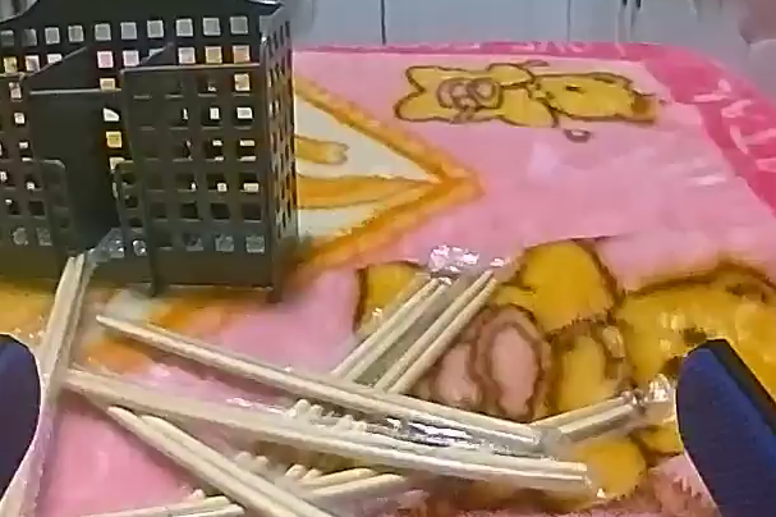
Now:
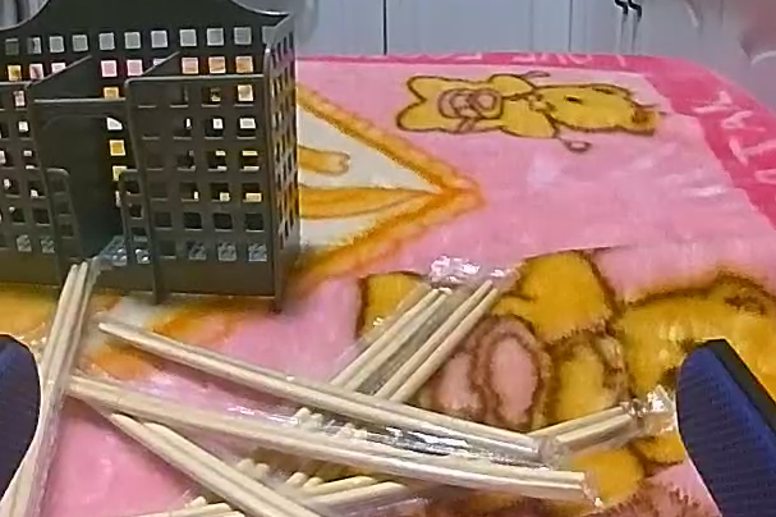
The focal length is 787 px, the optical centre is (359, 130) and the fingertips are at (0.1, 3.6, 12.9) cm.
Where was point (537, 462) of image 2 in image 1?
[538, 453]
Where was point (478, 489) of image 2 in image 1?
[479, 480]
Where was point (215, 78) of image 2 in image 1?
[211, 68]
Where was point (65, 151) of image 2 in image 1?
[62, 143]
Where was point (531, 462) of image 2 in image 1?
[532, 453]
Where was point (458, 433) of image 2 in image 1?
[458, 424]
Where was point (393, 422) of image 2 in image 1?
[392, 414]
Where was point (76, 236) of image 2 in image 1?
[72, 228]
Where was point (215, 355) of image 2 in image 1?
[213, 346]
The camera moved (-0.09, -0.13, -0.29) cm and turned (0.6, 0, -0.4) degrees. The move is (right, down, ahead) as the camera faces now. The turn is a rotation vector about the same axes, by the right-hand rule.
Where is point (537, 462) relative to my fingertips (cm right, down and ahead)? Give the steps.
Same point in image 1: (538, 453)
Lens distortion: too large to triangulate
Depth ~ 23.4 cm
Right of the camera ~ 5.8 cm
Down from the camera ~ 10.7 cm
Offset = (right, down, depth) - fingertips = (5.8, 10.7, 23.4) - (0.1, 3.6, 12.9) = (5.7, 7.1, 10.5) cm
If I closed now, would that point be between the fingertips? no
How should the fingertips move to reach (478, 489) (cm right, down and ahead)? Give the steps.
Same point in image 1: (479, 480)
Lens distortion: too large to triangulate
Depth ~ 22.7 cm
Right of the camera ~ 3.8 cm
Down from the camera ~ 11.3 cm
Offset = (right, down, depth) - fingertips = (3.8, 11.3, 22.7) - (0.1, 3.6, 12.9) = (3.7, 7.7, 9.8) cm
If I closed now, would that point be between the fingertips? no
